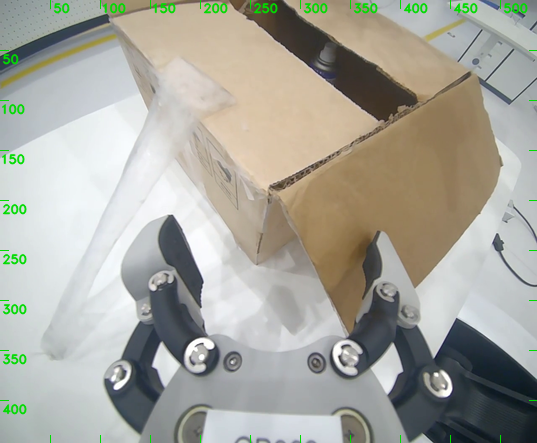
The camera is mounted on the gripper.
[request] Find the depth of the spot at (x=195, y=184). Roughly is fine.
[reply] 27 centimetres
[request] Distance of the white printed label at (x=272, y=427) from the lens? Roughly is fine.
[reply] 4 centimetres
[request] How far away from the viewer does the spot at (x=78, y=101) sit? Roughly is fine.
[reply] 114 centimetres
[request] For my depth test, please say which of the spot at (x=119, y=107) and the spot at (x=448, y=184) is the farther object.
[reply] the spot at (x=119, y=107)
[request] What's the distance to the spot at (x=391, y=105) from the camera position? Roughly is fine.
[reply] 28 centimetres
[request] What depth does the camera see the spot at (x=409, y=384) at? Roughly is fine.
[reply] 6 centimetres
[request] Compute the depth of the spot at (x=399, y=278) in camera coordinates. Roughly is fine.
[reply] 9 centimetres
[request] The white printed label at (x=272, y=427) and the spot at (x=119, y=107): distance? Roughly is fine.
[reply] 45 centimetres
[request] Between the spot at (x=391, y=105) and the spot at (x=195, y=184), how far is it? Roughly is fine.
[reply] 30 centimetres
